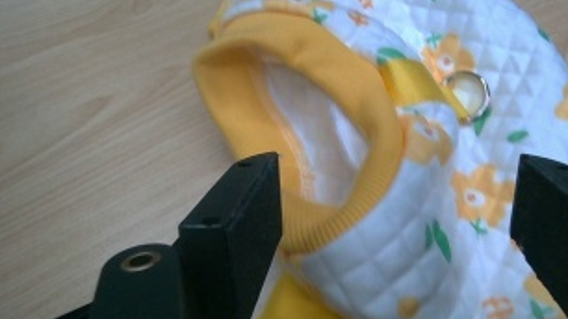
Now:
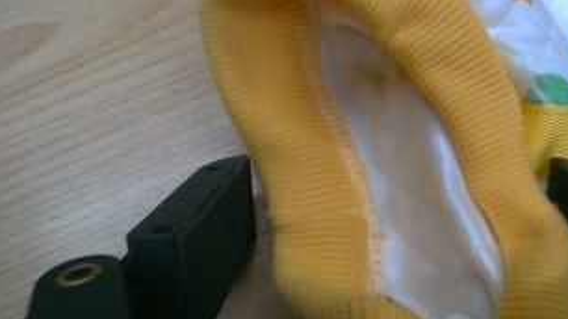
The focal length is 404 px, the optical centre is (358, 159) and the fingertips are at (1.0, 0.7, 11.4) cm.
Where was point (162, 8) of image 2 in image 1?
[172, 78]
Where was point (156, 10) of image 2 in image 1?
[169, 79]
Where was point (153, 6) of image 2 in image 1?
[166, 78]
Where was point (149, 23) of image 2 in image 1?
[165, 87]
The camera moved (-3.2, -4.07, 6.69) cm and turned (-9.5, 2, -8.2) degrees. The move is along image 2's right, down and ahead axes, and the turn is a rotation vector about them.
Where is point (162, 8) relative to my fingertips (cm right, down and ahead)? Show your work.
Match in image 1: (172, 78)
Lens distortion: small
Corrected for the turn = (172, 78) rotated by (9.5, -2, 8.2) degrees = (163, -26)
Shift in y = -26 − 8 = -34 px
Pixels from centre = -26 − 159 = -185 px
Depth = (focal length × move down − pixels from centre × move ahead) ÷ shift = (404 × (-4.07) − (-185) × 6.69) ÷ (-34) = (-1644.28 − (-1237.65)) ÷ (-34) = -406.63 ÷ (-34) = 12.0 cm
Right of the camera = (x − centre x) × depth ÷ focal length = (162 − 358) × 12.0 ÷ 404 = -5.8 cm
Down from the camera = (y − centre y) × depth ÷ focal length = (8 − 159) × 12.0 ÷ 404 = -4.5 cm
From the fingertips = (right, down, depth) − fingertips = (-5.8, -4.5, 12.0) − (1.0, 0.7, 11.4) = (-6.8, -5.2, 0.6) cm
Between the fingers? no
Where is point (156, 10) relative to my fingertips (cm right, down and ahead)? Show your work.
Match in image 1: (169, 79)
Lens distortion: small
Corrected for the turn = (169, 79) rotated by (9.5, -2, 8.2) degrees = (160, -25)
Shift in y = -25 − 10 = -35 px
Pixels from centre = -25 − 159 = -184 px
Depth = (focal length × move down − pixels from centre × move ahead) ÷ shift = (404 × (-4.07) − (-184) × 6.69) ÷ (-35) = (-1644.28 − (-1230.96)) ÷ (-35) = -413.32 ÷ (-35) = 11.8 cm
Right of the camera = (x − centre x) × depth ÷ focal length = (156 − 358) × 11.8 ÷ 404 = -5.9 cm
Down from the camera = (y − centre y) × depth ÷ focal length = (10 − 159) × 11.8 ÷ 404 = -4.4 cm
From the fingertips = (right, down, depth) − fingertips = (-5.9, -4.4, 11.8) − (1.0, 0.7, 11.4) = (-6.9, -5.1, 0.4) cm
Between the fingers? no
